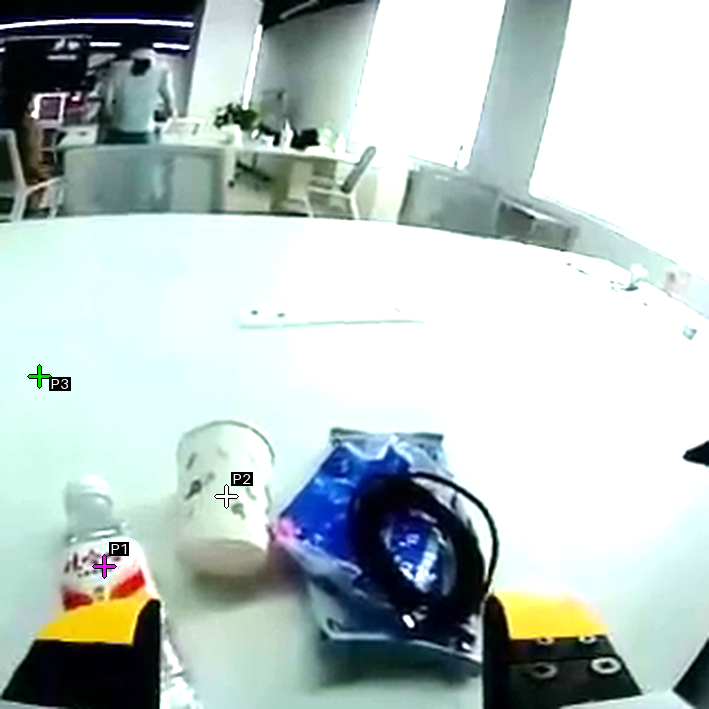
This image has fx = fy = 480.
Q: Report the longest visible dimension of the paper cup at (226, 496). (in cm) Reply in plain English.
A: Looks like 9.6 centimetres.
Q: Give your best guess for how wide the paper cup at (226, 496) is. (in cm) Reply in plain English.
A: About 5.6 centimetres, judging by the image.
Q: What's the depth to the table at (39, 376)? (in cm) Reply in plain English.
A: The camera is 41.1 centimetres from the table at (39, 376).
